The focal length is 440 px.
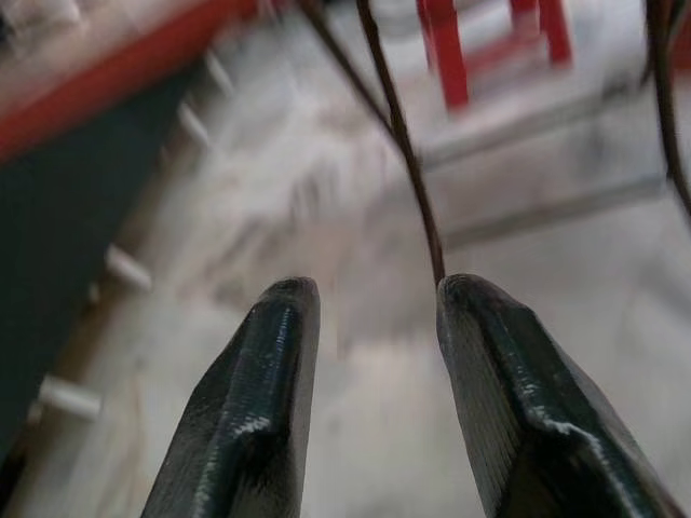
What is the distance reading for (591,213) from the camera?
2.743 feet

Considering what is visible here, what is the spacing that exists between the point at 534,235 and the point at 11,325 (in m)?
1.06

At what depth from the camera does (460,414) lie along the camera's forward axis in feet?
0.29

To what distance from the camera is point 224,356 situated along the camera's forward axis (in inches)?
2.68

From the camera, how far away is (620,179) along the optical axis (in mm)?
839

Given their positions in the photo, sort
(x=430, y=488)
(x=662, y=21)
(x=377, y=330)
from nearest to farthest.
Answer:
(x=662, y=21)
(x=430, y=488)
(x=377, y=330)

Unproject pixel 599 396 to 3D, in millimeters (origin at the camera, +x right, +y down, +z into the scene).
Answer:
(35, 20, 61)

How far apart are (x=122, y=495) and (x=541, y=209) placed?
1062mm

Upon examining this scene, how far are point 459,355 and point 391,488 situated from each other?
0.76 m

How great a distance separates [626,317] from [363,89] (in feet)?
1.96

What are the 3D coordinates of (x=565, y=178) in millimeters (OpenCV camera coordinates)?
(439, -156, 883)

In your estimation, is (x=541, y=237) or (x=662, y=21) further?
(x=541, y=237)

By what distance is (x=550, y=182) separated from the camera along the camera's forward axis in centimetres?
89.2

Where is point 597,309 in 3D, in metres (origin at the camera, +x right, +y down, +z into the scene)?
(0.444, 0.097, 0.775)

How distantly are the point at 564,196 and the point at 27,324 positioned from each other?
3.694 ft

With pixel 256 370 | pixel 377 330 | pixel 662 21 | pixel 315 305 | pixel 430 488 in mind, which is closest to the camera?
pixel 256 370

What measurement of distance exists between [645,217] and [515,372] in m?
0.91

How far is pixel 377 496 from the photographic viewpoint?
74.5cm

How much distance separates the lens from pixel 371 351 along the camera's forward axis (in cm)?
86.6

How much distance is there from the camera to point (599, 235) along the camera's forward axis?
81.5cm

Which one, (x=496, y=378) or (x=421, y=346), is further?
(x=421, y=346)

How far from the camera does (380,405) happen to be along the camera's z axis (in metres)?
0.81

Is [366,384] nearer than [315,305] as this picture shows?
No
